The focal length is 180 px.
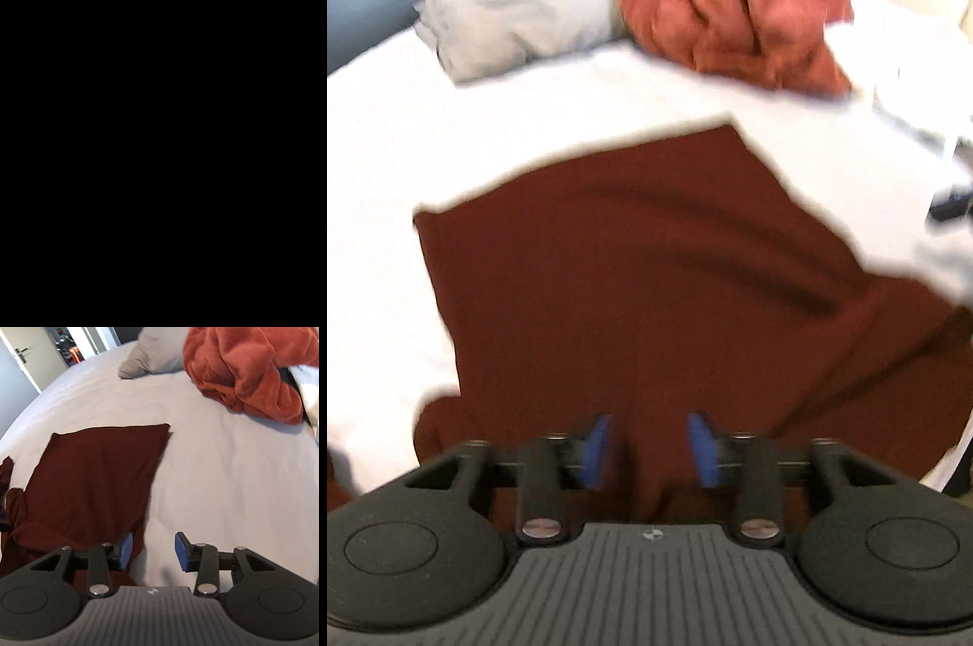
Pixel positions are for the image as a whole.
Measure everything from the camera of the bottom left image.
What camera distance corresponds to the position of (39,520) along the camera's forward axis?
311mm

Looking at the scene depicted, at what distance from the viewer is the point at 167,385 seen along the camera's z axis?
48.3 centimetres

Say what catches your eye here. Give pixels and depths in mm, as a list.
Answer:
- orange blanket (250, 368): 242 mm
- white bed (226, 479): 263 mm
- dark red shirt (98, 479): 324 mm

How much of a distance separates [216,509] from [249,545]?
2.69 inches

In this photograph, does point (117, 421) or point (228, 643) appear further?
point (117, 421)

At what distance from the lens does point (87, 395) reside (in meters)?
0.62

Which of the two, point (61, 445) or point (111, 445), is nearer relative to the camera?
point (111, 445)

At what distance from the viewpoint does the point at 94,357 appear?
1.20m

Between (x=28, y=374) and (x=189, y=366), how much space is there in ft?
7.33

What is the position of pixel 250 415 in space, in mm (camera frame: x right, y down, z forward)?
(185, -145, 322)

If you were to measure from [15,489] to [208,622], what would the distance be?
0.53 meters

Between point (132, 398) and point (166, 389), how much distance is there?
10.1cm

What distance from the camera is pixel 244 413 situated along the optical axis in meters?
0.33

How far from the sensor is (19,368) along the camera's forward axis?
1.36 m

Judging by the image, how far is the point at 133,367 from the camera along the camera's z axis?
1.833ft

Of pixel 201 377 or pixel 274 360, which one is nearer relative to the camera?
pixel 274 360

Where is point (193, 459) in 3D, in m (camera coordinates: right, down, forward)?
(0.055, -0.044, 0.300)

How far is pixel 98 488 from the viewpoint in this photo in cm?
31.1
